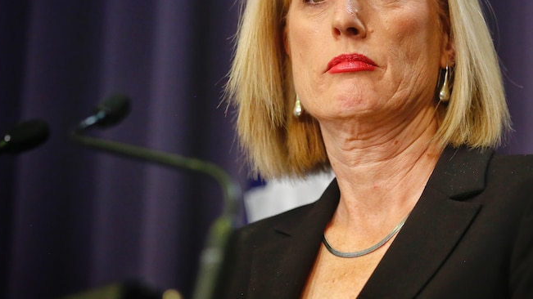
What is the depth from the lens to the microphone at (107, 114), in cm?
248.0
